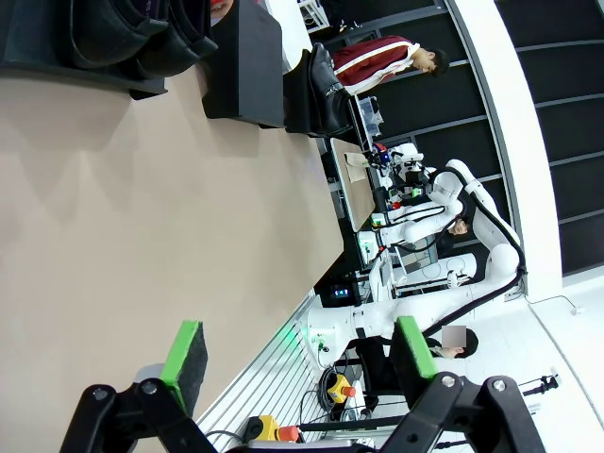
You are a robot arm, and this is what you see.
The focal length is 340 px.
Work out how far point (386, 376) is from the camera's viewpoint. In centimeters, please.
About 243.0 cm
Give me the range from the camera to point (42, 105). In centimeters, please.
About 25.2 cm
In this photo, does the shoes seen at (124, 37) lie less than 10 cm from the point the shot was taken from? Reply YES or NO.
NO
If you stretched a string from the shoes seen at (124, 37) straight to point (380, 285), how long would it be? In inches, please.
About 98.5 in
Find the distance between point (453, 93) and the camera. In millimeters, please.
About 4326 mm
